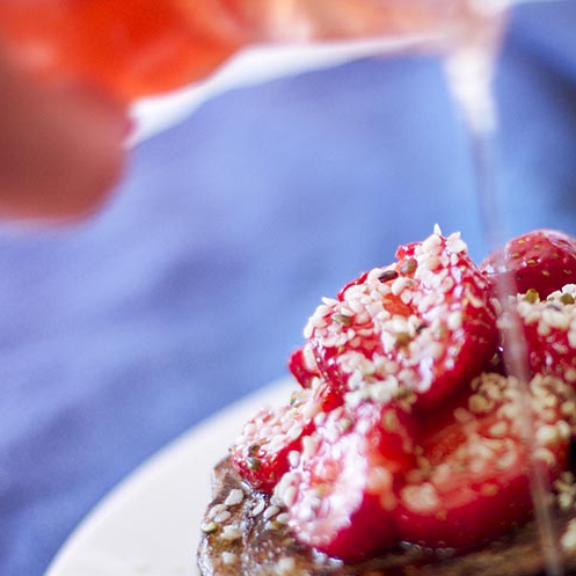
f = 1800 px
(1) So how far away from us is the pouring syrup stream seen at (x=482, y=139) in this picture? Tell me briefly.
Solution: Close to 281 mm.
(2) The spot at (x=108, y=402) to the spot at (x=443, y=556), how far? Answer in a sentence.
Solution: It comes to 224 mm.
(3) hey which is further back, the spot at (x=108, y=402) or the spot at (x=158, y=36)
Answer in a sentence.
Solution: The spot at (x=108, y=402) is deeper.
